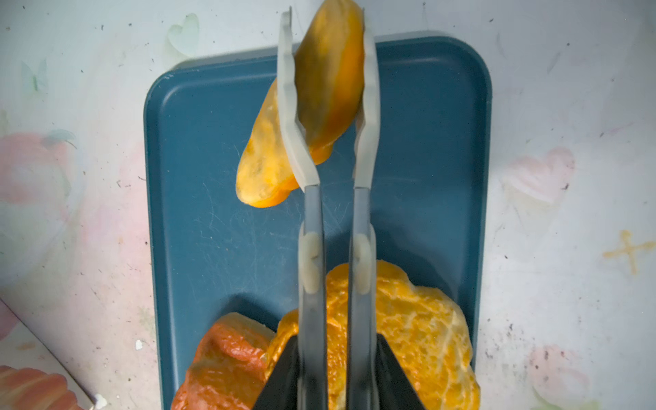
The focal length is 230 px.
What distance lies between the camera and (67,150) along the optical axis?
240 millimetres

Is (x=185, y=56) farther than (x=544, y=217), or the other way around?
(x=185, y=56)

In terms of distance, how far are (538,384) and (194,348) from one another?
283mm

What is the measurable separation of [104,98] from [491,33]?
0.330 metres

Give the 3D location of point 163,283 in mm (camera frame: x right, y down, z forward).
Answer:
(-161, 61, 218)

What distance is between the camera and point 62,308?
26.6 cm

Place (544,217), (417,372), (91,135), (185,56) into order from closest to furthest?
(417,372), (544,217), (185,56), (91,135)

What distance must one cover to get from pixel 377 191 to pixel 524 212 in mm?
96

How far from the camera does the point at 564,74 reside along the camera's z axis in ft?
0.463

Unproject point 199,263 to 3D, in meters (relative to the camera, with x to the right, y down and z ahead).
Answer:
(-0.122, 0.041, 0.209)

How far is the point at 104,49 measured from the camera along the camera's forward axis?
8.54 inches

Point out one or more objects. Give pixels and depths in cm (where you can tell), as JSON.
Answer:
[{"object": "blue tray", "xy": [213, 231], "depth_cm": 20.2}, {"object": "ring pastry", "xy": [419, 319]}, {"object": "reddish triangle", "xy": [227, 358], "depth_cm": 17.8}, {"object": "small golden bun", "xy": [330, 78], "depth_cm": 11.0}]

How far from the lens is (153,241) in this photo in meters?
0.209

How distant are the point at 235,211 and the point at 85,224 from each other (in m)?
0.187

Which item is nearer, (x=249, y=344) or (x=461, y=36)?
(x=461, y=36)

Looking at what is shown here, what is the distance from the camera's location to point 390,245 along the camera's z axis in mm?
168

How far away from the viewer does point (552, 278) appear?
0.152 metres

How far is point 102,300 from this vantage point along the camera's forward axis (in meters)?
0.250
